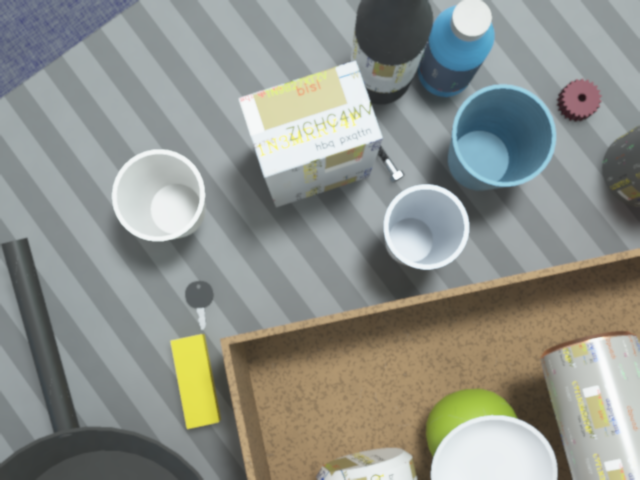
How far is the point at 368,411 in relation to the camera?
2.336ft

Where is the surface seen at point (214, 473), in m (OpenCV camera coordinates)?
(-0.095, 0.211, 0.709)

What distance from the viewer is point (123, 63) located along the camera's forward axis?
0.75 m

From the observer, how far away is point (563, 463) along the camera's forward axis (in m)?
0.71

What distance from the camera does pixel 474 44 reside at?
0.64 m

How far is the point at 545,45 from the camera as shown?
2.458 ft

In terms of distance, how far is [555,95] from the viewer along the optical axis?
2.442ft

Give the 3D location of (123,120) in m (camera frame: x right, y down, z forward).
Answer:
(-0.185, -0.113, 0.741)

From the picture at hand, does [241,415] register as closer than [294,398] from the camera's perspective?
Yes

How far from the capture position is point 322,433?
0.71 metres

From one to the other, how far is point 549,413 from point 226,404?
0.29 m

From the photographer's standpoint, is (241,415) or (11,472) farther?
(11,472)

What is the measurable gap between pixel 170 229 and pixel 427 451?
1.016 ft

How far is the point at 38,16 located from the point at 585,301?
119.4 cm

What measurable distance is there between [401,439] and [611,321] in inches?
8.69

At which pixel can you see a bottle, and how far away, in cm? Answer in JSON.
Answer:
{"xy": [456, 48], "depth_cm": 63.9}

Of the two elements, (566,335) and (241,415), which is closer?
(241,415)

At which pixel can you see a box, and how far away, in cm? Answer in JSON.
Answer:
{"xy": [313, 133], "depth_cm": 57.8}

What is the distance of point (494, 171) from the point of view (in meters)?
0.73
